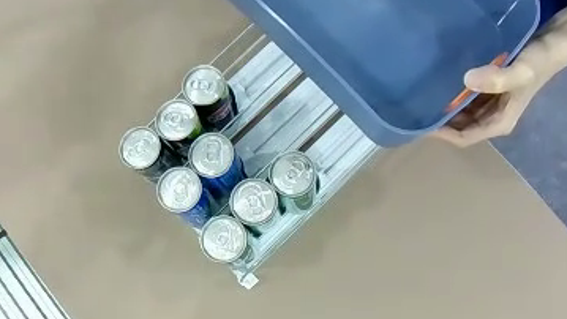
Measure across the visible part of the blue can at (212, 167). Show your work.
Actual size ≈ 4.6 cm
Edge pixels: (200, 175), (234, 153)
Size in pixels = √((234 − 200)² + (175 − 153)²) = 40 px
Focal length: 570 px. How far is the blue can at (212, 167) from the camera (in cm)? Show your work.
Distance from the camera = focal length × actual size / size in pixels = 570 × 4.6 / 40 = 65.5 cm
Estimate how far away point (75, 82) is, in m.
0.84
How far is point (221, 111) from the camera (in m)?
0.70
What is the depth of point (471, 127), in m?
0.49
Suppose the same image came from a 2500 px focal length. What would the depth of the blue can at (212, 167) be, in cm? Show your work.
Distance from the camera = focal length × actual size / size in pixels = 2500 × 4.6 / 40 = 287.5 cm
